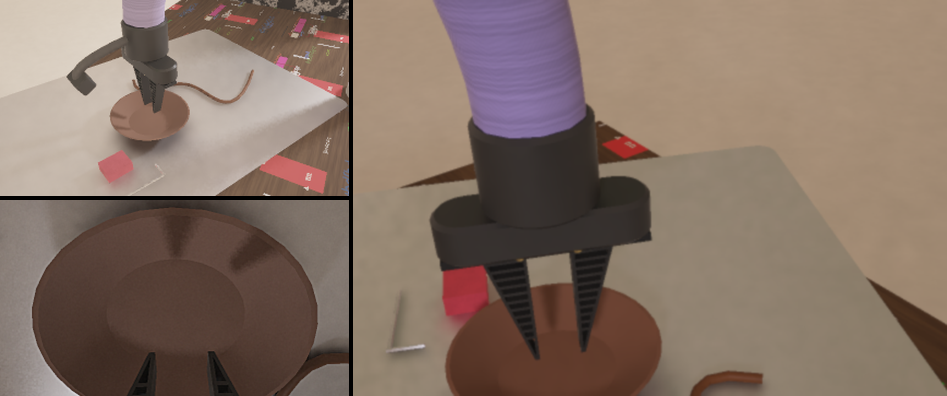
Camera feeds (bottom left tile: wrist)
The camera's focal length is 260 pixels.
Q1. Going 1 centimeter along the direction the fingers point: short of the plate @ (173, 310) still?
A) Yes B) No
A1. A

